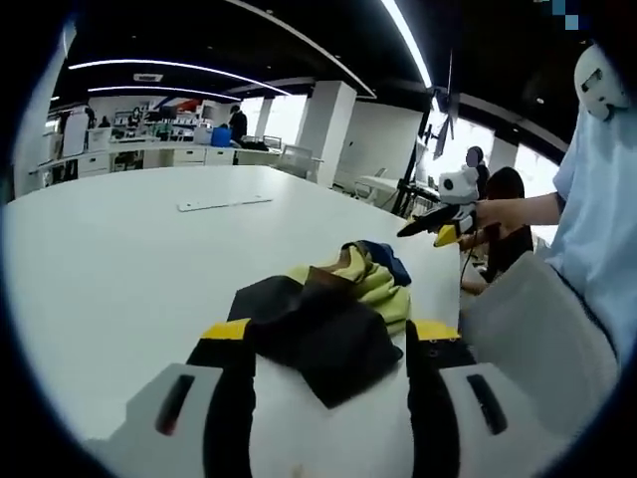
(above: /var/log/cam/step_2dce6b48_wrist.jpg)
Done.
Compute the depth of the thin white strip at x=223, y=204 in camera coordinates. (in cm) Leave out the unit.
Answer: 49.8
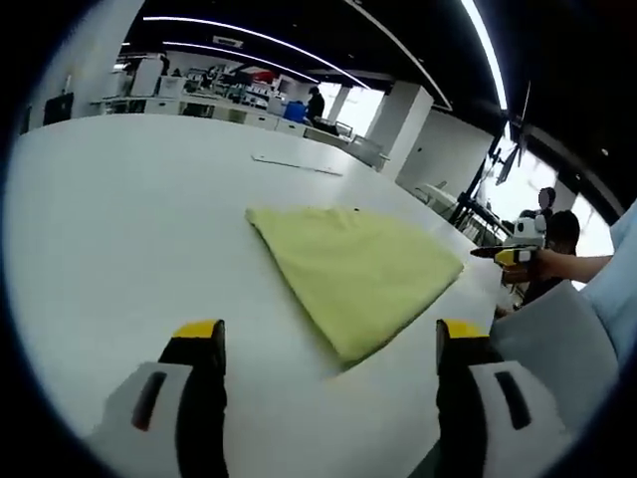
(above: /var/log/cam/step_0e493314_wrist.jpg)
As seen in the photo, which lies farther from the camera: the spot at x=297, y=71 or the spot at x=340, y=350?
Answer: spot at x=297, y=71
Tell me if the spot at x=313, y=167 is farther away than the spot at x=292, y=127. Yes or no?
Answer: No
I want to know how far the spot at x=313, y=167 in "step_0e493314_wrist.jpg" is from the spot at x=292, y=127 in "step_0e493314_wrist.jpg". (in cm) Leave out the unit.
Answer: 209.1
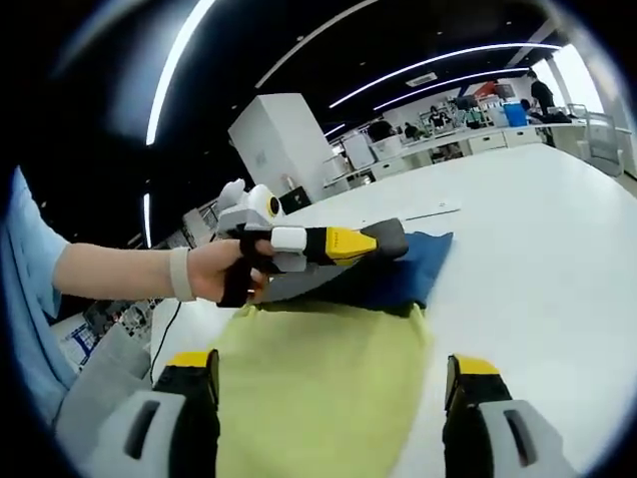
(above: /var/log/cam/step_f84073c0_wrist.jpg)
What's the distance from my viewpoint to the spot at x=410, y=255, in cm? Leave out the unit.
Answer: 27.0
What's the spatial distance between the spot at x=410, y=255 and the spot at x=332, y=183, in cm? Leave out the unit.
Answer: 262.7
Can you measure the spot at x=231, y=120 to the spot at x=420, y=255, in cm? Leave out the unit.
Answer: 390.9
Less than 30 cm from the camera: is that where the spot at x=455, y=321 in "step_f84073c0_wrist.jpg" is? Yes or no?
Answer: Yes
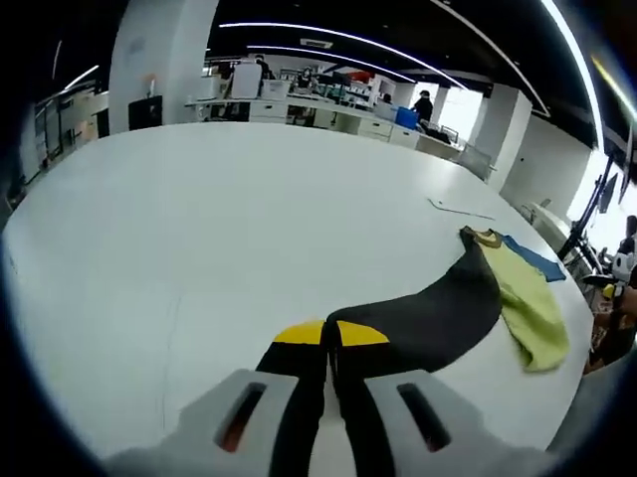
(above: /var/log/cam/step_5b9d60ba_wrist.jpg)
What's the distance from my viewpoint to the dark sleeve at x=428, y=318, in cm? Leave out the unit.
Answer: 19.2
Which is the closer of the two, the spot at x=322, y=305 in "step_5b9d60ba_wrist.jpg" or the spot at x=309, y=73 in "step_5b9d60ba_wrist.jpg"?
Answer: spot at x=322, y=305 in "step_5b9d60ba_wrist.jpg"
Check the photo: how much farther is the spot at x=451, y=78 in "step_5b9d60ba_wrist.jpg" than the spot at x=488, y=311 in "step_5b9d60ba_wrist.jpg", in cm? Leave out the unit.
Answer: 366.3
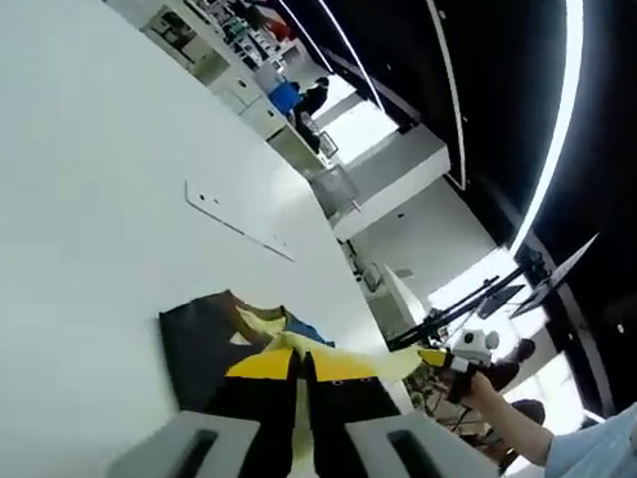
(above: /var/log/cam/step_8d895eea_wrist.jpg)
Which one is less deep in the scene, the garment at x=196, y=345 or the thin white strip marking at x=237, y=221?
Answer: garment
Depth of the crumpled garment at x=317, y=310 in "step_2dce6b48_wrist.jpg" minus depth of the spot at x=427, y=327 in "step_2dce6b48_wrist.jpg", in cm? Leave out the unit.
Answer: 10.0
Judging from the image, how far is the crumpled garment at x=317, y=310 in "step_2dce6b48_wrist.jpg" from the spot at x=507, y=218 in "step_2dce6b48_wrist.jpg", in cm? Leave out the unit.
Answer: 40.5
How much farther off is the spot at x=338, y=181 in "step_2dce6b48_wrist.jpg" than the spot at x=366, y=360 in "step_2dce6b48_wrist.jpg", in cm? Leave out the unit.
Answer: 505.4
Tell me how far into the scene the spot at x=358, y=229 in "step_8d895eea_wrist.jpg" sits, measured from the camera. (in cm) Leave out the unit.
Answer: 491.5
